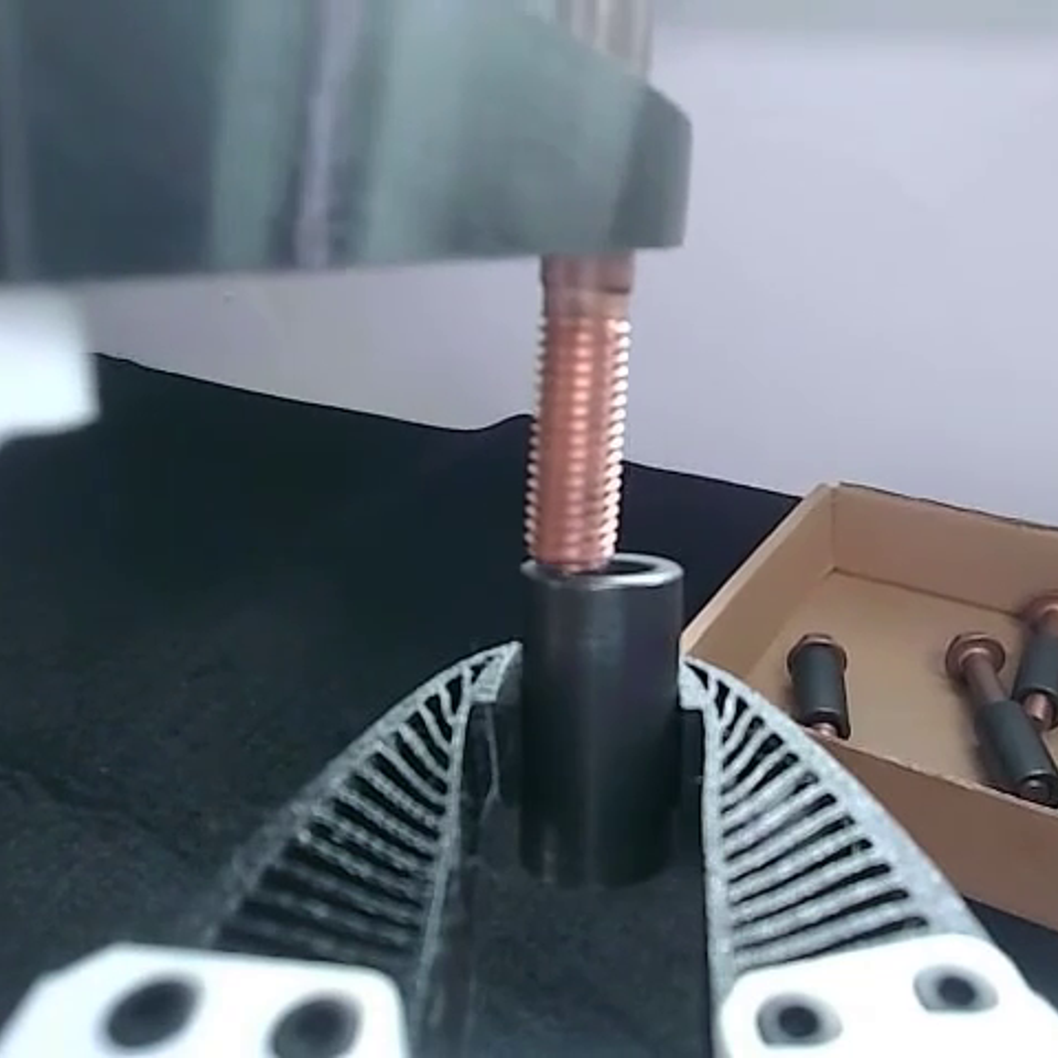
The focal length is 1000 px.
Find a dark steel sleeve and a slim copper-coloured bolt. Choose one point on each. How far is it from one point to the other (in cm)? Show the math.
Dark steel sleeve: at (600, 754), depth ≈ 11.8 cm
Slim copper-coloured bolt: at (576, 441), depth ≈ 11.7 cm
Gap in the image plane ≈ 3.7 cm
Depth gap = 11.8 − 11.7 = 0.1 cm
Distance = √(gap in the image plane² + depth gap²) = √(3.7² + 0.1²) = 3.7 cm
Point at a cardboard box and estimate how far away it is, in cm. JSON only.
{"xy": [884, 571], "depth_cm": 40.9}
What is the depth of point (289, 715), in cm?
34.3
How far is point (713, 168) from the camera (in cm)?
45.4
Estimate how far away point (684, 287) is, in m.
0.481
